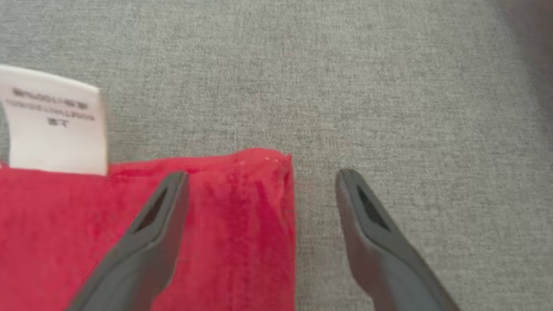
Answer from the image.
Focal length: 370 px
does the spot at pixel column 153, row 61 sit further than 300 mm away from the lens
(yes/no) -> No
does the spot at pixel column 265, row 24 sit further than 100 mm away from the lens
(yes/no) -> Yes
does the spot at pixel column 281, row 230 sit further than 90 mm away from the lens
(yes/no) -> Yes
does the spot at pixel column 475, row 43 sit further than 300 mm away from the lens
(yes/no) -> No
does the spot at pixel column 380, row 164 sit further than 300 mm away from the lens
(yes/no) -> No
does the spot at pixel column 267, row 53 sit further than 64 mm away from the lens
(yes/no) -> Yes
